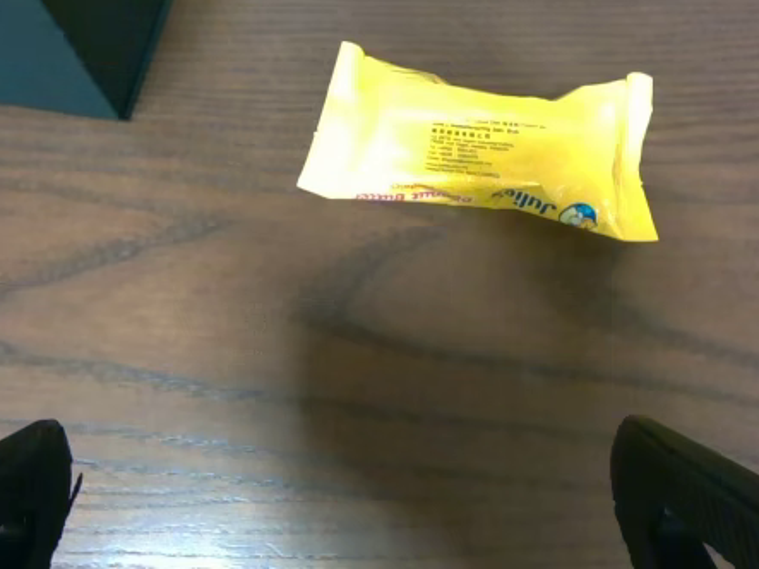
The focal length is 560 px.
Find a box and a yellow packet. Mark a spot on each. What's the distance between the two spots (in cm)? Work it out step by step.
Box: pixel (19, 28), depth ≈ 18.7 cm
Yellow packet: pixel (424, 141), depth ≈ 20.3 cm
Difference across the image ≈ 14.4 cm
Depth difference = 20.3 - 18.7 = 1.6 cm
Straight-line distance = sqrt(difference across the image^2 + depth difference^2) = sqrt(14.4^2 + 1.6^2) = 14.5 cm
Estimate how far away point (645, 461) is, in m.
0.083
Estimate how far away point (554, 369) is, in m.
0.196
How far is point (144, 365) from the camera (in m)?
0.199
